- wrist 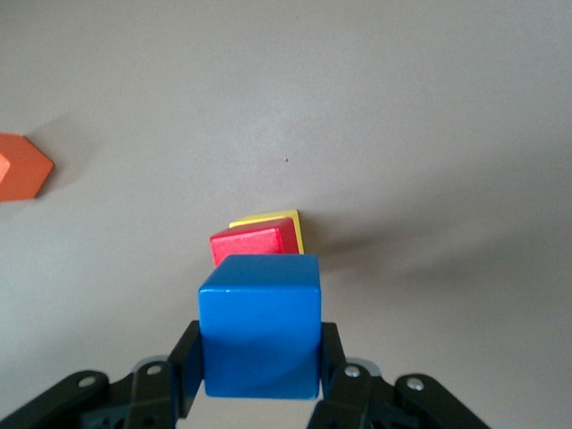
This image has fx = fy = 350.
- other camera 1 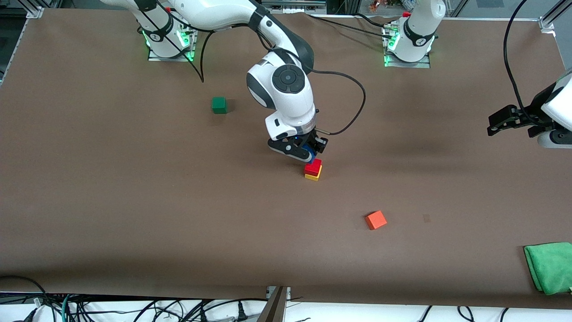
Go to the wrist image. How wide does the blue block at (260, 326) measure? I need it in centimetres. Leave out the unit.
4.8
